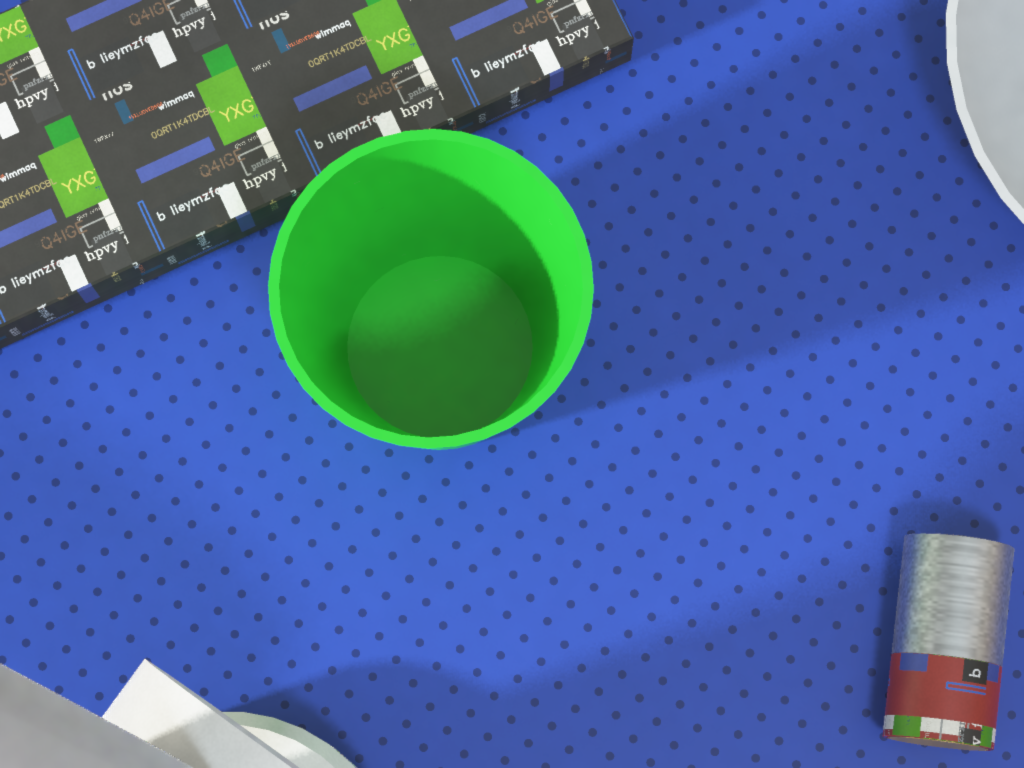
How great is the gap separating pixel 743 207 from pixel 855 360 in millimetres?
59

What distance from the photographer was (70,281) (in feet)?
2.92

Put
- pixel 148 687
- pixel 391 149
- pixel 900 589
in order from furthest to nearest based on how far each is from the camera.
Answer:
pixel 900 589 → pixel 391 149 → pixel 148 687

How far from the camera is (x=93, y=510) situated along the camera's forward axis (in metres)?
0.91

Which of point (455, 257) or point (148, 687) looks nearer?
point (148, 687)

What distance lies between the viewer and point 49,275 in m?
0.89

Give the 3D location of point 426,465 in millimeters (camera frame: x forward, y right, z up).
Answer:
(909, -26, -25)

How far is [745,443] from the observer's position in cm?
91.0

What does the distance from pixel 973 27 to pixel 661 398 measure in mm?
148

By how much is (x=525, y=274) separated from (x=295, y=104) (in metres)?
0.09

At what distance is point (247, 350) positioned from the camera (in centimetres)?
91.5

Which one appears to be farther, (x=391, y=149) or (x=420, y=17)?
(x=420, y=17)

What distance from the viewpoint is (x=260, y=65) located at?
90.3 cm

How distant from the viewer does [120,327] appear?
36.09 inches

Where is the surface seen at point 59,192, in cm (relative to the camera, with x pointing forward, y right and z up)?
(89.6, -13.7, 5.8)

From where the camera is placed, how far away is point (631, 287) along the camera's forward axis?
0.92 meters

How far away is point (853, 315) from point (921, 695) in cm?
12.4
